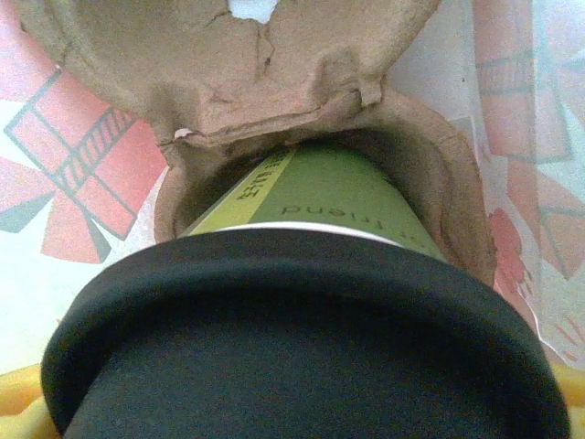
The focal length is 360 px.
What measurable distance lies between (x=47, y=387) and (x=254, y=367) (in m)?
0.043

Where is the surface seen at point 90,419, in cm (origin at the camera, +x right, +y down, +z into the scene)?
(-3.1, 3.0, 5.5)

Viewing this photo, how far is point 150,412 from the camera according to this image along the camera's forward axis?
0.048 meters

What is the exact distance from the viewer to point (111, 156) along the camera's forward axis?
0.153m

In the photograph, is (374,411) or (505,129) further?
(505,129)

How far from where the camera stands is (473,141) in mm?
138

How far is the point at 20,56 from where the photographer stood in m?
0.135

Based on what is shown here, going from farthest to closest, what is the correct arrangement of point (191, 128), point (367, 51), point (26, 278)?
point (26, 278) > point (191, 128) > point (367, 51)

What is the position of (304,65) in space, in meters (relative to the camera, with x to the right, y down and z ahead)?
(0.004, -0.053, 0.120)

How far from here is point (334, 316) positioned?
2.10 inches

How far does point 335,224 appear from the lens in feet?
0.203

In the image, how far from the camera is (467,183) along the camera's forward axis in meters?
0.125

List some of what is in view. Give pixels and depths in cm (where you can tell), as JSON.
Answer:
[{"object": "takeout coffee", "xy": [338, 196]}, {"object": "black lid", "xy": [302, 347], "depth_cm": 5.0}, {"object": "brown pulp cup carrier", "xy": [229, 74], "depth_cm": 12.7}]

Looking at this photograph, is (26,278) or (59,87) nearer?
(59,87)

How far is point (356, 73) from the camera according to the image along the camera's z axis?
11.4 centimetres

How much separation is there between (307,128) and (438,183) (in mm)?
50

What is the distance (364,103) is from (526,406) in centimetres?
9.0
